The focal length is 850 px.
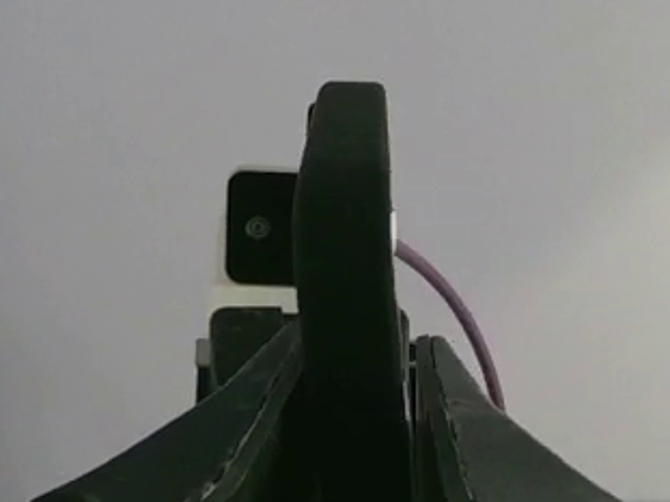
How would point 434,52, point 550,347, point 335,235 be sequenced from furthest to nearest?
1. point 550,347
2. point 434,52
3. point 335,235

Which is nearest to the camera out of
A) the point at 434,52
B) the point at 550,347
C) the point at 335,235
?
the point at 335,235

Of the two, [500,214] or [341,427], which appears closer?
[341,427]

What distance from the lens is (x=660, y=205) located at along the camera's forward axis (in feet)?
2.490

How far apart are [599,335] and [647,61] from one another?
9.94 inches

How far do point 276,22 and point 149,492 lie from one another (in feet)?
2.178

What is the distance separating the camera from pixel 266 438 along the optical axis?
9.8 cm

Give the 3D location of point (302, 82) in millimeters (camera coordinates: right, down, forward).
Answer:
(-26, -141, 717)

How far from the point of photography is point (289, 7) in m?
0.706

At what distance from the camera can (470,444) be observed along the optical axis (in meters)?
0.091

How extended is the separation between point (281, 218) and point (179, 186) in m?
0.447

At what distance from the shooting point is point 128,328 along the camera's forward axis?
744 millimetres

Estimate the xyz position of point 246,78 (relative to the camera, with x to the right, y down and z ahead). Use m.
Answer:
(-0.073, -0.144, 0.715)

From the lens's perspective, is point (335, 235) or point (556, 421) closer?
point (335, 235)

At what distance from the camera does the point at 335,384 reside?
0.107 metres

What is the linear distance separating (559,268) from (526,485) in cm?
70.7

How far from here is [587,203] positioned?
754 millimetres

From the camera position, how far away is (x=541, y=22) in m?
0.722

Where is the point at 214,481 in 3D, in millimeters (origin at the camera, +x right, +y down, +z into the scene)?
(-12, 22, 83)

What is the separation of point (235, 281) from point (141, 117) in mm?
452

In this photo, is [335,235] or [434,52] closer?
[335,235]

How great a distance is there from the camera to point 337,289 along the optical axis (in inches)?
4.13

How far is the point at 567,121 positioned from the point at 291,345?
2.150ft
